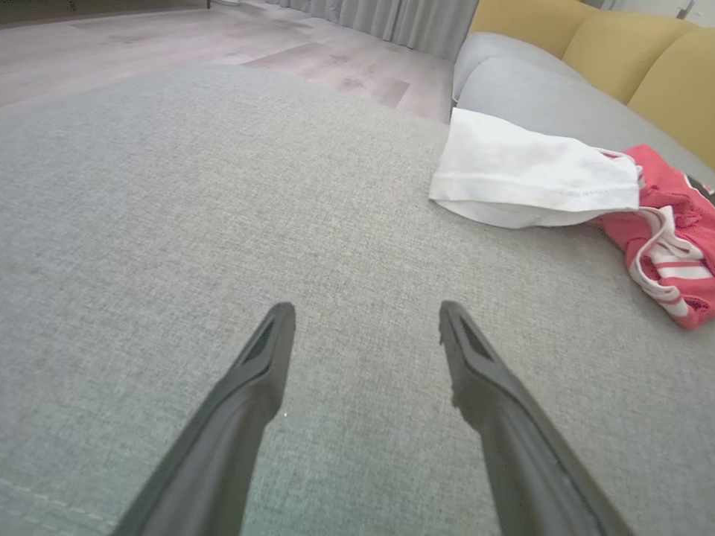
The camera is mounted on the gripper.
How far from the camera would you say the spot at (448, 257) is in cm? Use a full sentence.
Answer:
The camera is separated from the spot at (448, 257) by 21.0 cm.
What distance is the spot at (664, 121) from the camera at in cm? Use a full sentence.
Answer:
The spot at (664, 121) sits 112.1 cm from the camera.
Can you tell if the spot at (403, 303) is closer to the camera than the spot at (678, 45)?
Answer:
yep
how much further is the spot at (126, 342) than the spot at (386, 490) from the cam
Use cm. Use a full sentence.
Answer:
Along the optical axis, the spot at (126, 342) is offset behind the spot at (386, 490) by 2.0 cm.
Is the spot at (323, 489) less than 6.3 cm away from where the picture was taken?
Answer:
nope
How far off is the spot at (678, 45) from the spot at (664, 121) in cm? Use a full sentence.
Answer:
The distance from the spot at (664, 121) to the spot at (678, 45) is 32.1 cm.
